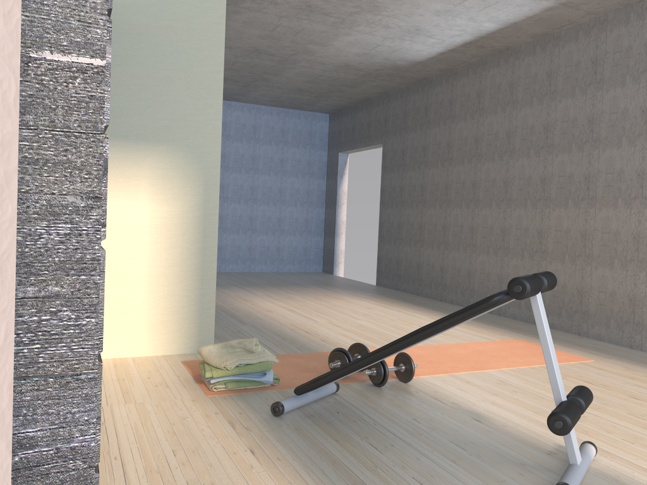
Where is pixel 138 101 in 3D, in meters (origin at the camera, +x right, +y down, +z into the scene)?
(-1.15, -0.87, 3.48)

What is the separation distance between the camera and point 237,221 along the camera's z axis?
919cm

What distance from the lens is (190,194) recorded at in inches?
144

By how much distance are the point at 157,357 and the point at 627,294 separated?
12.0 feet

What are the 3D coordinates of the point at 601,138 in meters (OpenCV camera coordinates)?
(2.36, -0.88, 4.77)

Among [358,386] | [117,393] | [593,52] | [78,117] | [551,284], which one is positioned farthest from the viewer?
[593,52]

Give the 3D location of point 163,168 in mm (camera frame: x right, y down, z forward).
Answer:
(-1016, -473, 3568)

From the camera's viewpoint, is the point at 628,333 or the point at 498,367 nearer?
the point at 498,367

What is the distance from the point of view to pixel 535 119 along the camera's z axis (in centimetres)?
545

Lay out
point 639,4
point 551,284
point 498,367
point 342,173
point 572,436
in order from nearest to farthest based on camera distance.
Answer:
1. point 572,436
2. point 551,284
3. point 498,367
4. point 639,4
5. point 342,173

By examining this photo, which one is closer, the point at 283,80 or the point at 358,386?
the point at 358,386

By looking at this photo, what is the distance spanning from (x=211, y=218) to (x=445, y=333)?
89.4 inches

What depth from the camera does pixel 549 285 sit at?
221 centimetres

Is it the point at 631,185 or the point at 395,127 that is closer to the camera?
the point at 631,185

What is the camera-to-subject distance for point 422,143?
718 cm

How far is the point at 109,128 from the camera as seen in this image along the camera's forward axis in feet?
11.2

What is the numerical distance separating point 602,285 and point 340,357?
272 centimetres

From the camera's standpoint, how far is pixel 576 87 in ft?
16.4

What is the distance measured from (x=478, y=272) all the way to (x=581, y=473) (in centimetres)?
423

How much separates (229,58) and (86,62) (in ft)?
20.8

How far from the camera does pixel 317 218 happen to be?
9787 mm

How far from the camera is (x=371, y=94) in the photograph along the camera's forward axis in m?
8.11

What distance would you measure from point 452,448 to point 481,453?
0.11 metres
